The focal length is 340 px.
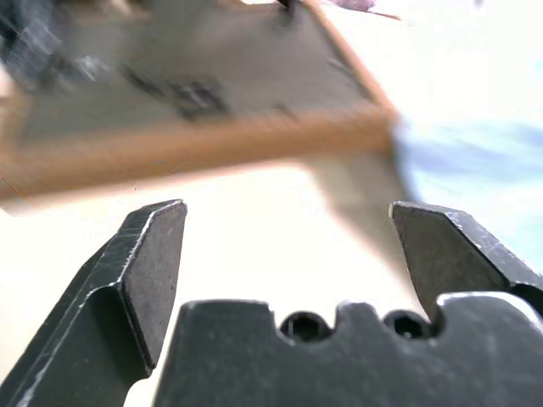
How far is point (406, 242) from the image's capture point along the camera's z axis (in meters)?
0.097

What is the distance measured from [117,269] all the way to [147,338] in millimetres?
17

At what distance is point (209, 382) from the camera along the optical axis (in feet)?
0.134

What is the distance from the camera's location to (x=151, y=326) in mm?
70

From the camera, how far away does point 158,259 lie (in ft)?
0.251

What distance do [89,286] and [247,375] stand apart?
34 mm

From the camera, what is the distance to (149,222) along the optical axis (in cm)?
7.5

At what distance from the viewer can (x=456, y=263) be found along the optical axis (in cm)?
7.1

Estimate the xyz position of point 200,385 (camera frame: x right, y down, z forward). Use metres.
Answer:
(-0.008, 0.022, 0.041)

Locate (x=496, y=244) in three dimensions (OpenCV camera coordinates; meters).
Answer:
(0.046, 0.008, 0.067)

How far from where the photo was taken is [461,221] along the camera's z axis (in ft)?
0.242

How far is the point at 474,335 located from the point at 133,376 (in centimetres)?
6.1

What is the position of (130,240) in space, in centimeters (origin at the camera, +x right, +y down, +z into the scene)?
(-2.8, 0.8, 6.9)

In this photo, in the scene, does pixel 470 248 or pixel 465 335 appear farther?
pixel 470 248

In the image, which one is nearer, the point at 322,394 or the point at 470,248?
the point at 322,394

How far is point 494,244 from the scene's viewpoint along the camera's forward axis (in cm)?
6.7

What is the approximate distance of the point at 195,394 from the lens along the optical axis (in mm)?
40

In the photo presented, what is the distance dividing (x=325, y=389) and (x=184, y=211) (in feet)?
0.248

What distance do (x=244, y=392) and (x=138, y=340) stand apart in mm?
34
